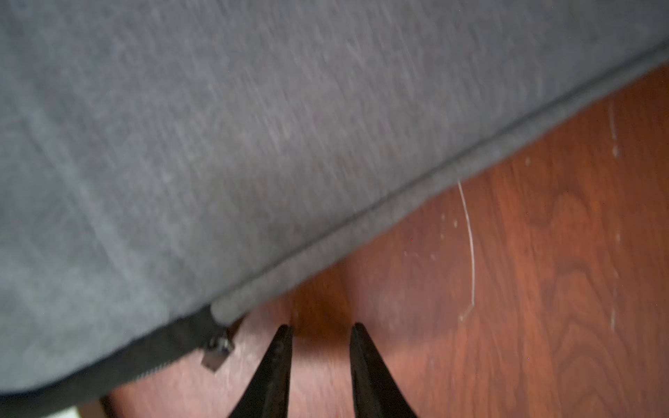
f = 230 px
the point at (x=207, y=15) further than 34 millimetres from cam Yep.
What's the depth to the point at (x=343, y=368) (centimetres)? 10.3 centimetres.
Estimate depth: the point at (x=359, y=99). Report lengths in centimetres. Roughly 7.0 centimetres.
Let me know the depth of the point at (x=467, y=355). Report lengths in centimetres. The point at (x=467, y=355) sits about 10.5 centimetres away.
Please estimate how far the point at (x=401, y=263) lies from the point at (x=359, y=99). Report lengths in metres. Estimated: 0.064 metres.
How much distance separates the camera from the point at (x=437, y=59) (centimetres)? The depth is 7.2 centimetres.
